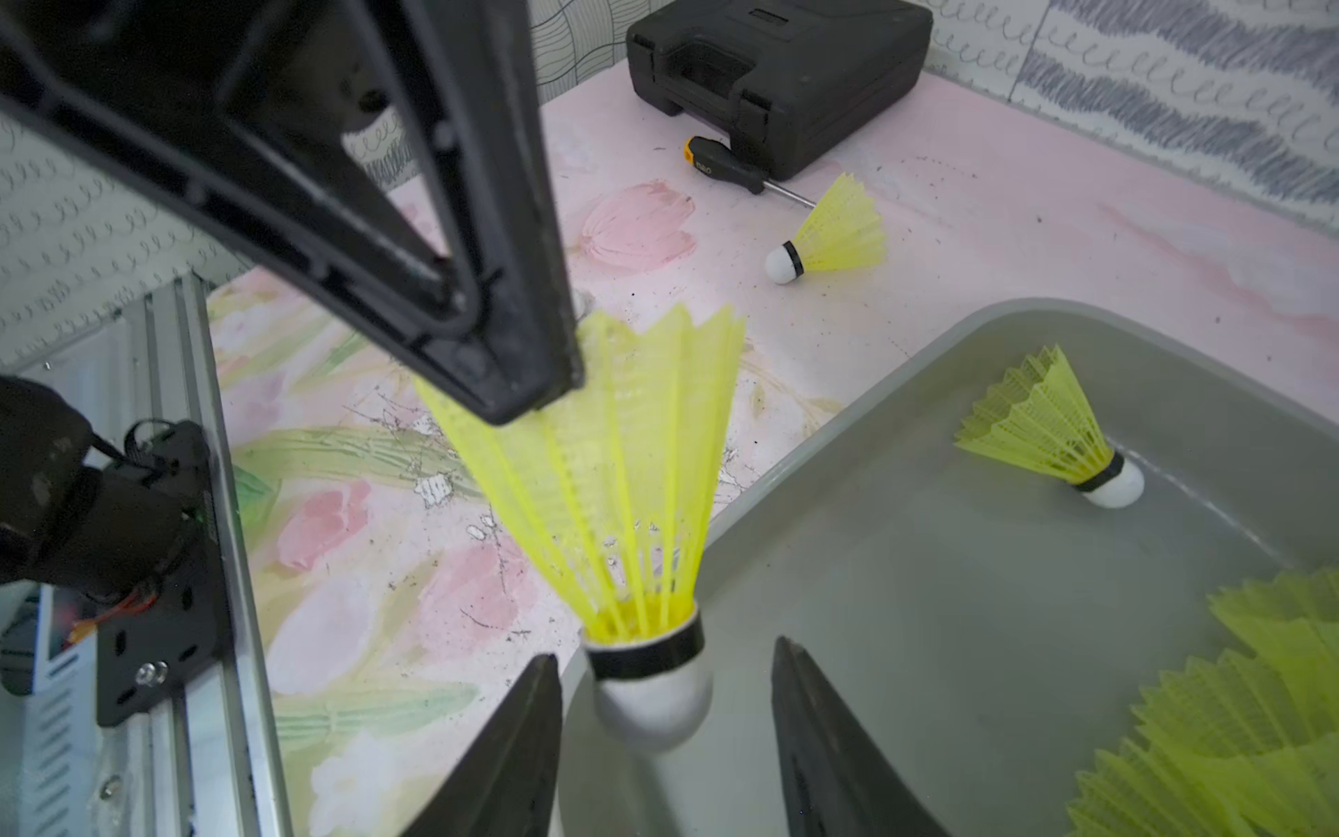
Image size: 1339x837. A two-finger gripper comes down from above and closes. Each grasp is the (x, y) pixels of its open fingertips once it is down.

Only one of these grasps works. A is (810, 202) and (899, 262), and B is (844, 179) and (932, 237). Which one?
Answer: A

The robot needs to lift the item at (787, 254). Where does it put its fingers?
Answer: [[804, 205], [904, 257]]

